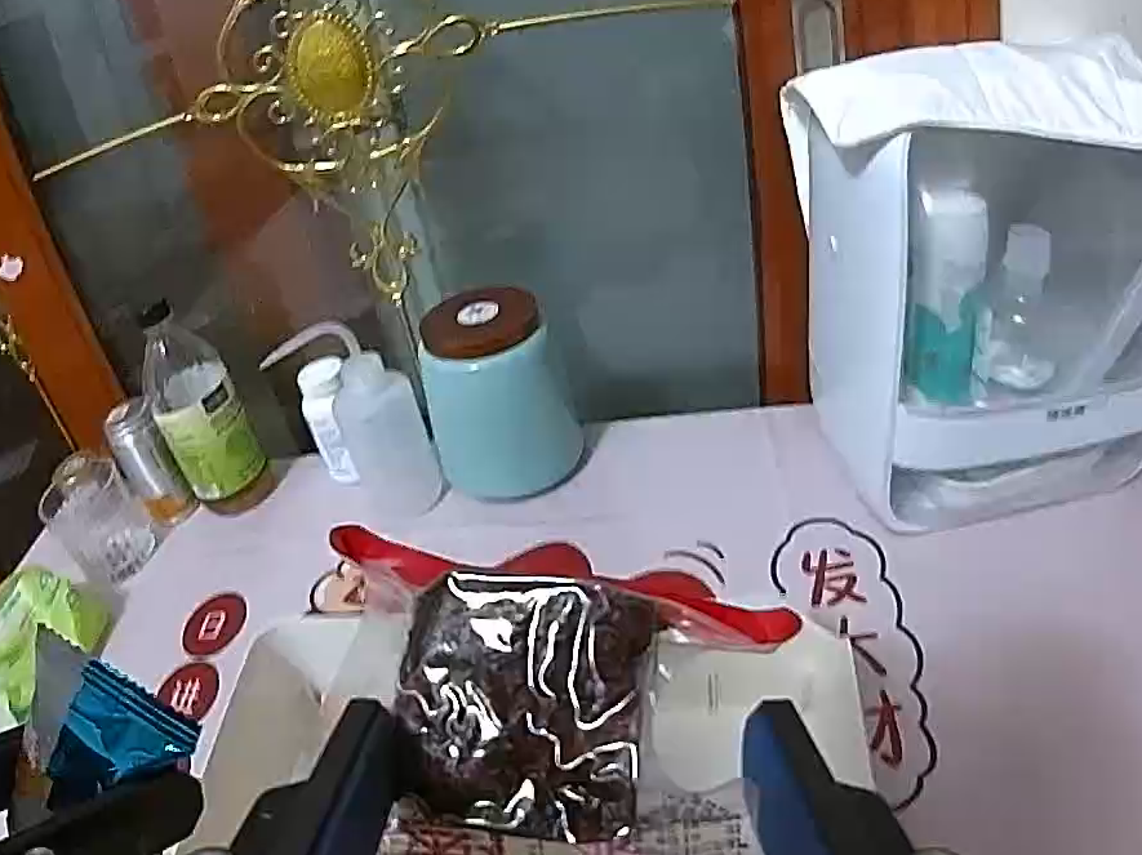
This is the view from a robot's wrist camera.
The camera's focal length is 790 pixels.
[request] width of the teal canister, in millimetres?
[reply] 94 mm
[request] From the image, estimate how long the teal canister really is. Measure in millimetres.
[reply] 157 mm.
